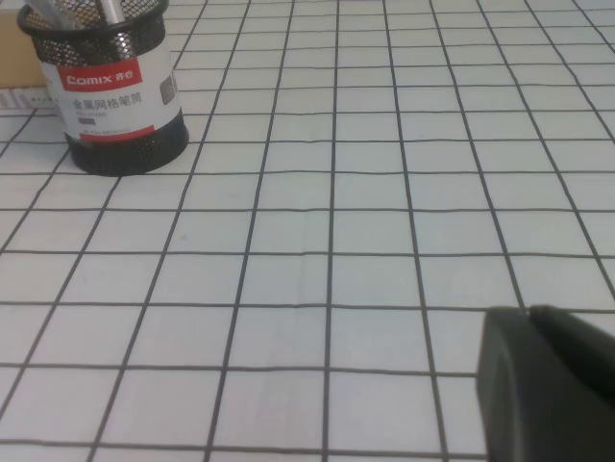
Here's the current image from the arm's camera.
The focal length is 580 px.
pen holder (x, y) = (120,107)
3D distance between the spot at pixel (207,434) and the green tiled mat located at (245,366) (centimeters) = not in the image
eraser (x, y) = no eraser visible
